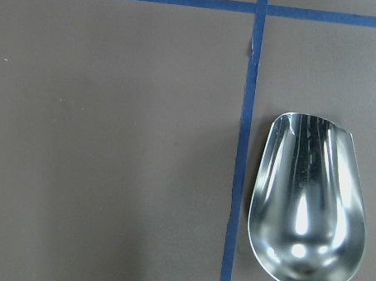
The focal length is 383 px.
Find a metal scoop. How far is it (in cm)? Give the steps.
Pixel: (308, 205)
Edges: (250, 202), (362, 202)
Span in the image = 362 - 250 = 112 px
Actual span ≈ 9.6 cm
Depth = focal length * actual span / span in the image = 383 * 9.6 / 112 = 32.8 cm
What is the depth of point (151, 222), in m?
0.37
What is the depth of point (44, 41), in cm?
37.9
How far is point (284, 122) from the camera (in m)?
0.35
